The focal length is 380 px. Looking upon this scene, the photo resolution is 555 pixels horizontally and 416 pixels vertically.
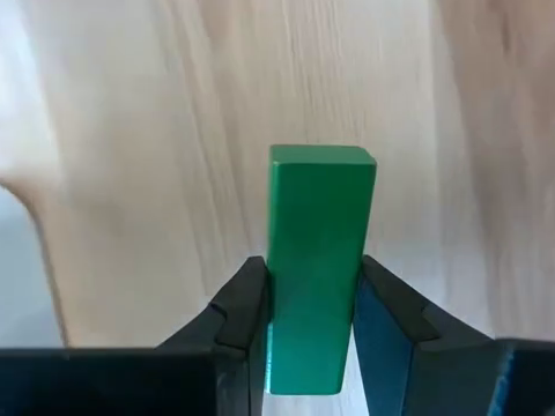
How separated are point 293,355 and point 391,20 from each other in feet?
0.339

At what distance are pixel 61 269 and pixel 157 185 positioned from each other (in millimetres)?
57

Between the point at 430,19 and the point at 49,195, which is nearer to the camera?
the point at 430,19

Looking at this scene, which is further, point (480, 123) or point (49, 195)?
point (49, 195)

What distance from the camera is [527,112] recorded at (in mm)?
115

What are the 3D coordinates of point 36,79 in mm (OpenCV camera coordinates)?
(-88, -47, 135)

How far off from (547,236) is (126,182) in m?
0.147

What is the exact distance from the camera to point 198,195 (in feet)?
0.447

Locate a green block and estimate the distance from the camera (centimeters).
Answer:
(318,260), 9.0 centimeters

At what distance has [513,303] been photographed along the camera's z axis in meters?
0.129

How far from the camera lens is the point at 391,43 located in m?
0.116

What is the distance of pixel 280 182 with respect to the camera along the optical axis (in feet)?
0.273

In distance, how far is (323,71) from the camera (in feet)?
0.397

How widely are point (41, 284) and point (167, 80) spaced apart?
3.83 inches

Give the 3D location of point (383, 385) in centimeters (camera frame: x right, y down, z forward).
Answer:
(2.1, 3.5, 7.3)

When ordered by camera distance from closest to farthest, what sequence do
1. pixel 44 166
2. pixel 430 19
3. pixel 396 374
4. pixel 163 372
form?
pixel 163 372 < pixel 396 374 < pixel 430 19 < pixel 44 166

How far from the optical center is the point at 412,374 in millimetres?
61

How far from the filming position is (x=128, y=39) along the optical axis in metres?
0.127
